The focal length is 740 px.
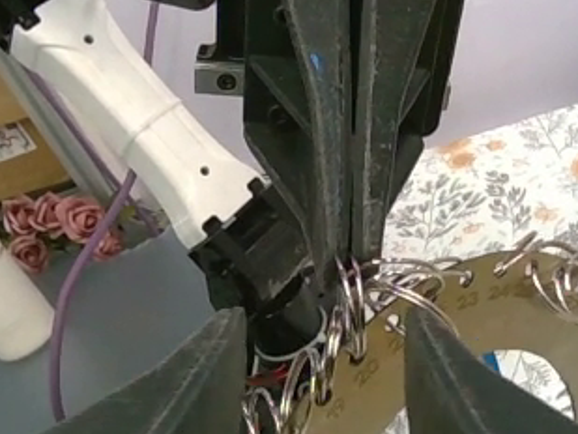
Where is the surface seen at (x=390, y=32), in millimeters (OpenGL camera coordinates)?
(23, 42, -168)

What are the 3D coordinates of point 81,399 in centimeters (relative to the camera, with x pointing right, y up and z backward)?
(-19.4, -17.1, -69.6)

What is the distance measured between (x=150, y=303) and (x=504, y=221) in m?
0.372

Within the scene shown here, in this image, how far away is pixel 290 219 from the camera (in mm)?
540

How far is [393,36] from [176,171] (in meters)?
0.367

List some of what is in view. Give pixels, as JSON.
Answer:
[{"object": "keyring", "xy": [517, 305]}]

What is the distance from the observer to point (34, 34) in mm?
499

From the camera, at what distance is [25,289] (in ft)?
2.574

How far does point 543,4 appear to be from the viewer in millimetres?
755

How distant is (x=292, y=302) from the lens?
558 mm

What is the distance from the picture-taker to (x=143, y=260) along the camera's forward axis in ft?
2.822

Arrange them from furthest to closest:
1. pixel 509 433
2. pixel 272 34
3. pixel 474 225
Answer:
pixel 474 225 > pixel 272 34 > pixel 509 433

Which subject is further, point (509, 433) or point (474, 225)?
point (474, 225)

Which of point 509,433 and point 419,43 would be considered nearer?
point 509,433

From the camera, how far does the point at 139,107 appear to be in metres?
0.520

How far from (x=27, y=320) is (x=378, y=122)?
2.287ft

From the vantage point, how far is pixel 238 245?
20.58 inches

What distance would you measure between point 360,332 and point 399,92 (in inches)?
2.14
